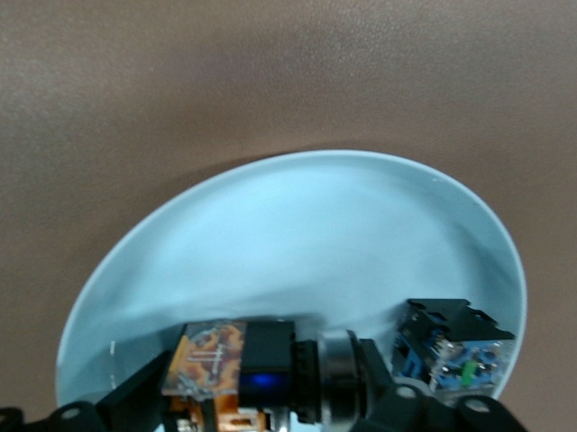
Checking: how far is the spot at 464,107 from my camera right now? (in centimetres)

12.8 centimetres

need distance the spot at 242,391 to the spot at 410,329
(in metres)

0.078 metres

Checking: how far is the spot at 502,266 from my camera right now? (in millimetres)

143 millimetres

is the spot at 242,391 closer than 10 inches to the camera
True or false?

true

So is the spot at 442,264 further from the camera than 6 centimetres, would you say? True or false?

true

